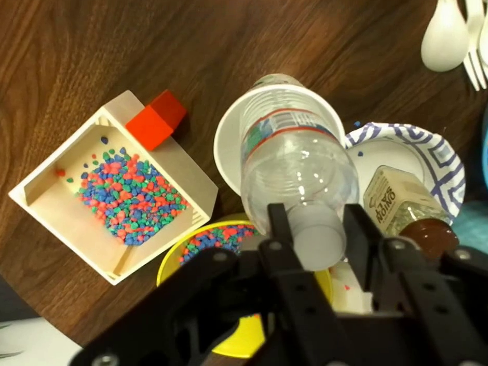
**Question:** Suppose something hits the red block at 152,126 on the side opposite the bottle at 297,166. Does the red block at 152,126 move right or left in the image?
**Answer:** right

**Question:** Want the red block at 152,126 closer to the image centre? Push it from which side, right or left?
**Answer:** left

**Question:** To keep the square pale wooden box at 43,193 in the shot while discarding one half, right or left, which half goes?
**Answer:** right

